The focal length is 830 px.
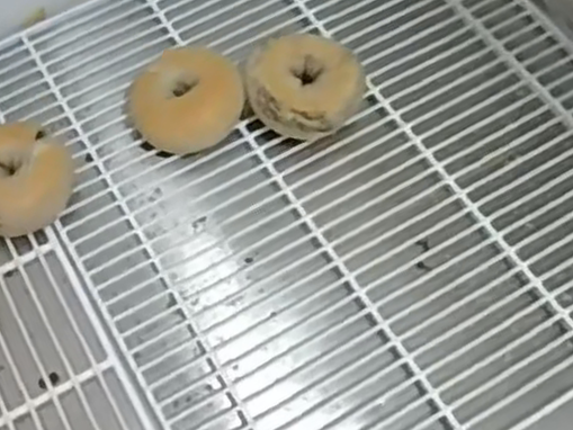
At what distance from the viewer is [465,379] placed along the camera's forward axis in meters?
0.711

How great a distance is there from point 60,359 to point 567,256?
0.442 metres

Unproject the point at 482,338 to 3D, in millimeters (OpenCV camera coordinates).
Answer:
(156, 98, 728)

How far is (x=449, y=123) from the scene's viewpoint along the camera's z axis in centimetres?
81.7

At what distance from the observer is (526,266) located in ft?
2.477

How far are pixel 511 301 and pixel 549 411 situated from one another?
90 mm

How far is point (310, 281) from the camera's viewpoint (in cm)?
73.9

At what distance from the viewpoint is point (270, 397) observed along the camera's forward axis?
0.699m

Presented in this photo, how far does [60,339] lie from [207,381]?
129mm

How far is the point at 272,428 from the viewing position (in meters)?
0.688

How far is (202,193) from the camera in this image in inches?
30.21

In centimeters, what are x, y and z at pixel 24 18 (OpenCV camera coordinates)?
(-26.8, -20.0, 80.8)

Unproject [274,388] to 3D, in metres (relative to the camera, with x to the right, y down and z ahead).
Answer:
(-0.013, 0.140, 0.702)

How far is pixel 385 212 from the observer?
0.769 m

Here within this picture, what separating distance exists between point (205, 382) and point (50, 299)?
153mm

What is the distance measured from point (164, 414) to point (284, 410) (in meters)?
0.096

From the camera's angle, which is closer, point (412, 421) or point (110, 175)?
point (412, 421)

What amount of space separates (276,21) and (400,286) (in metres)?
0.302

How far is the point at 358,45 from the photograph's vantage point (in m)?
0.845
